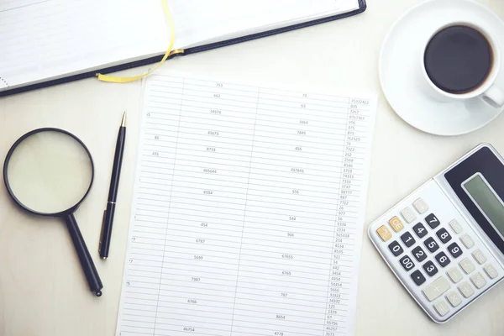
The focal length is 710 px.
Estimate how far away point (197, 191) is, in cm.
65.9
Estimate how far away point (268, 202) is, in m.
0.660
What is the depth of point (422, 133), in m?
0.660
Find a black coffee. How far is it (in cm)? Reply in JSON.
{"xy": [459, 59], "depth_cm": 62.3}
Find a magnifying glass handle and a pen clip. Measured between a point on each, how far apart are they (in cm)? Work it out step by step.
Magnifying glass handle: at (84, 255), depth ≈ 64.7 cm
Pen clip: at (102, 230), depth ≈ 65.2 cm
Gap in the image plane ≈ 2.7 cm
Depth gap = 65.2 - 64.7 = 0.5 cm
Straight-line distance = √(gap in the image plane² + depth gap²) = √(2.7² + 0.5²) = 2.7 cm
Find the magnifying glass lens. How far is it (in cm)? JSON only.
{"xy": [49, 172], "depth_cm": 64.0}
